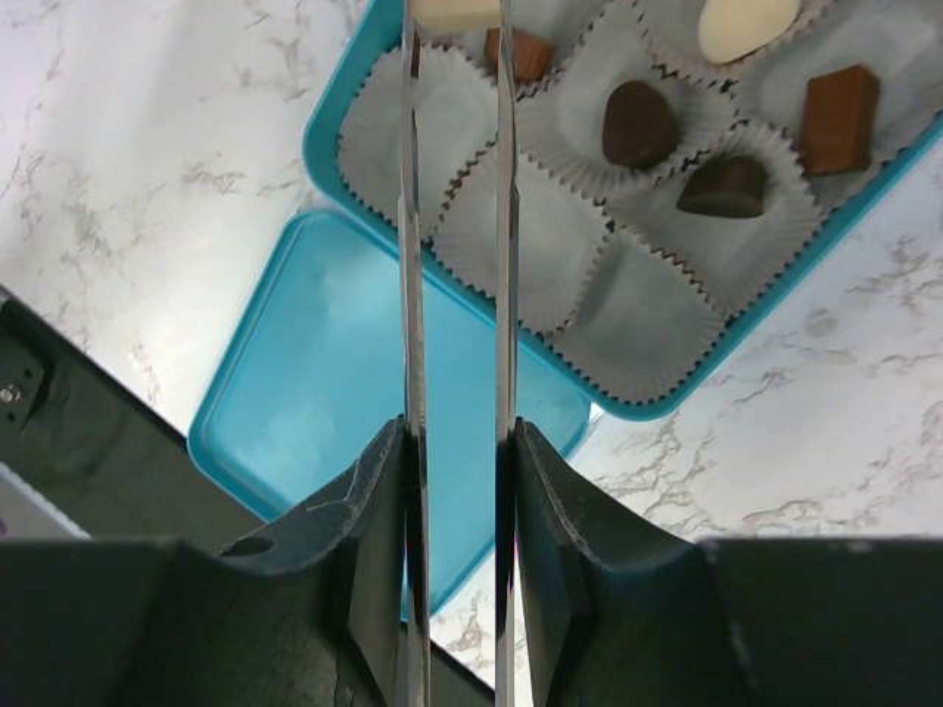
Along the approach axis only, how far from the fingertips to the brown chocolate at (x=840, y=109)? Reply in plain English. The fingertips would draw level with the brown chocolate at (x=840, y=109) after a forward move of 12.1 centimeters.
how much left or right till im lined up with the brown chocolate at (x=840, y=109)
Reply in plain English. The TCP must translate sideways to align with the brown chocolate at (x=840, y=109), by 13.9 centimeters right.
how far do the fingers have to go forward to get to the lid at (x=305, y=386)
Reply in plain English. Along the gripper's pointing direction, the lid at (x=305, y=386) lies ahead of the fingertips by 12.0 centimeters.
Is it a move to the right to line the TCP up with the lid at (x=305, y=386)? No.
